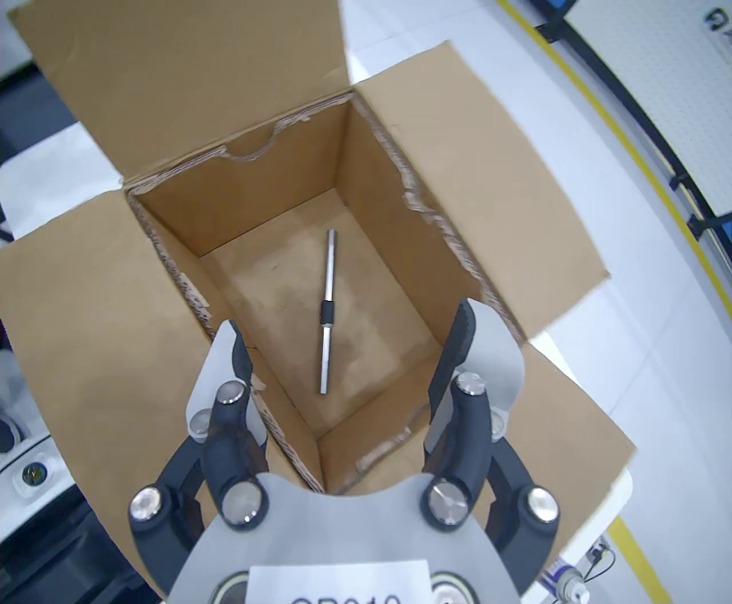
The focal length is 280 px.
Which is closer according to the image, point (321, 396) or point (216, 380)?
point (216, 380)

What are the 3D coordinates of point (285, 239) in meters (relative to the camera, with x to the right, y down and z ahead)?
(-0.096, -0.094, 0.389)

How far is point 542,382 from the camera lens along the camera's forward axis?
9.36 inches

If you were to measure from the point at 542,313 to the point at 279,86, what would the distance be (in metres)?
0.316

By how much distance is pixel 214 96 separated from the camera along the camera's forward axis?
8.12 inches

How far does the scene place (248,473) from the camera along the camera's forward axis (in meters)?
0.066

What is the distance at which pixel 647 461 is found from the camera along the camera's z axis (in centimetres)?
111.3

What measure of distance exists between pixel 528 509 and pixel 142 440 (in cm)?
23.1

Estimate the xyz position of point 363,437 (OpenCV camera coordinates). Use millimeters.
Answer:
(10, 130, 280)

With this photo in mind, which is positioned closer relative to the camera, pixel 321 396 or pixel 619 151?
pixel 321 396

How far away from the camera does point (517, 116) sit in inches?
50.59

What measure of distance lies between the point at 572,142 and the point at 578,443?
1.759m

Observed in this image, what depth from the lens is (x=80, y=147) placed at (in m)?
0.365

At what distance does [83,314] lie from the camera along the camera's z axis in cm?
19.7

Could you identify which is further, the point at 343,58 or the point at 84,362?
the point at 343,58

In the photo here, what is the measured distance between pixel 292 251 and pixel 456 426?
35.2 cm

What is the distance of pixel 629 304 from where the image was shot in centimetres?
121.9

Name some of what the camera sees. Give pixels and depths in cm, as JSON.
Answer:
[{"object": "thin metal rod", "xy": [326, 312], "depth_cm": 36.8}]
